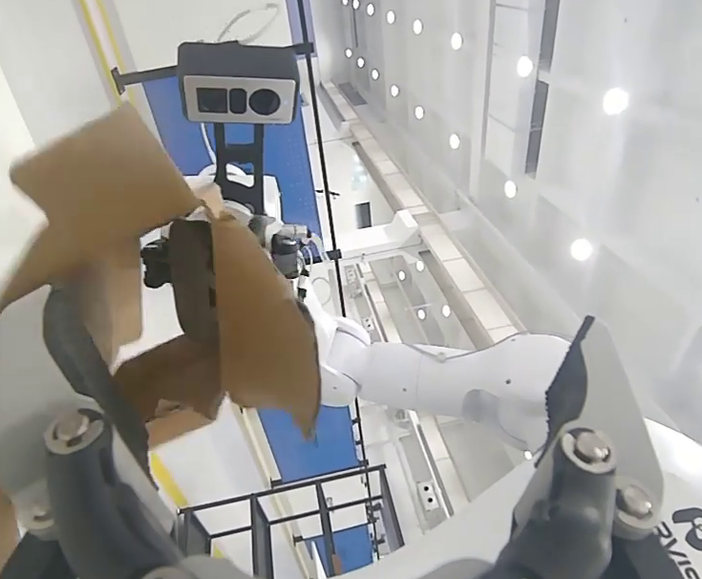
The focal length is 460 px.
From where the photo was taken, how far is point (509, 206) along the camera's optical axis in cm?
621.0

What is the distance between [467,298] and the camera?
6282mm

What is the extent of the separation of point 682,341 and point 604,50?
9.731 feet

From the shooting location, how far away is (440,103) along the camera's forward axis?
6.958 m

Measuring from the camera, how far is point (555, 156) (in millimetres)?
5332

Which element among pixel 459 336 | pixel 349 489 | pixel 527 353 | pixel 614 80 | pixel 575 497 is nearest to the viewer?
pixel 575 497

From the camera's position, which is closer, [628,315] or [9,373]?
[9,373]

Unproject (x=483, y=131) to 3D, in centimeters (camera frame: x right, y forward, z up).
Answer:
(181.6, 629.5, 216.2)

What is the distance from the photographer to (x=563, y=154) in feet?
17.175

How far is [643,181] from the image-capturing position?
14.602ft

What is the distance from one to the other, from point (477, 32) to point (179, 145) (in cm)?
476.7

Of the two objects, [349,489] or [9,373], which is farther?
[349,489]

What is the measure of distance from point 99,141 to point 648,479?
0.142 meters

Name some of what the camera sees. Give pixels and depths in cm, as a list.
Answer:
- carton (90, 206): 12.0 cm

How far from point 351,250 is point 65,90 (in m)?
5.398

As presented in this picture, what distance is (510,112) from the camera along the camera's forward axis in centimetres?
578.8

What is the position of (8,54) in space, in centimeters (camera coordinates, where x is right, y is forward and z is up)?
(-130.7, 166.3, 89.7)

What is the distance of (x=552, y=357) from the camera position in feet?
1.725
